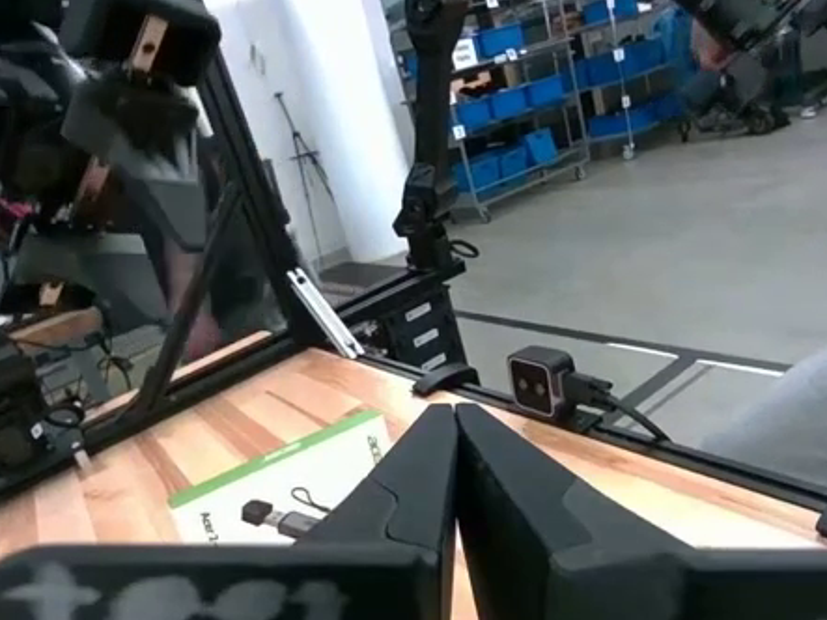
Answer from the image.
Prompt: In which lateral direction, left or right, does the green strip sit relative to the gripper?
Response: left

Prompt: Would the gripper still be short of the green strip after advancing 0.1 m in the direction it points?
Response: yes

Prompt: How much higher or lower than the tool line is the green strip, as seen by the wrist camera?
Response: down: 0.118 m

